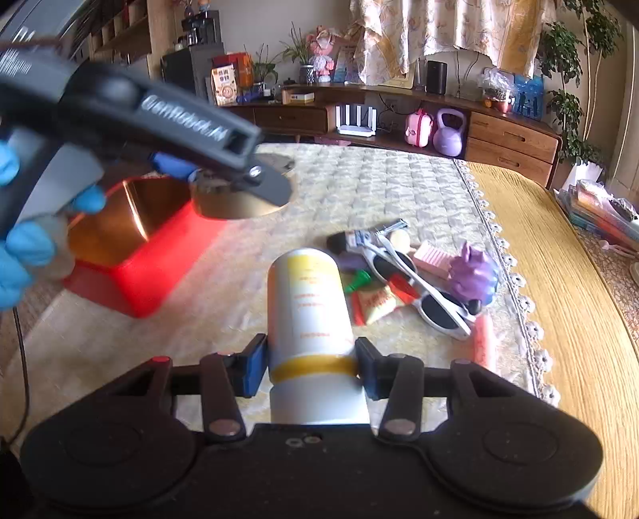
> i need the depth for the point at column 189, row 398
The depth is 19.0 cm.
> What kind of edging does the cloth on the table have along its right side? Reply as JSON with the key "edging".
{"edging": "scalloped lace"}
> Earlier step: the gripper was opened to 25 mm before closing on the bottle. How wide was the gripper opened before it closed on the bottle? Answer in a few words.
25 mm
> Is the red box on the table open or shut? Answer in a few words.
It is open.
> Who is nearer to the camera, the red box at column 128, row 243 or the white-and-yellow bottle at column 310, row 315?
It's the white-and-yellow bottle.
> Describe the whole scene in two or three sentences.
A black gripper holds a white bottle with a yellow band over a table covered by a pale patterned cloth. Behind it are a small pile of items, including white-framed sunglasses and a purple spiky object, and a red box to the left next to a blue-gloved hand and another gripper. Wooden furniture with drawers, plants and a curtain are in the background.
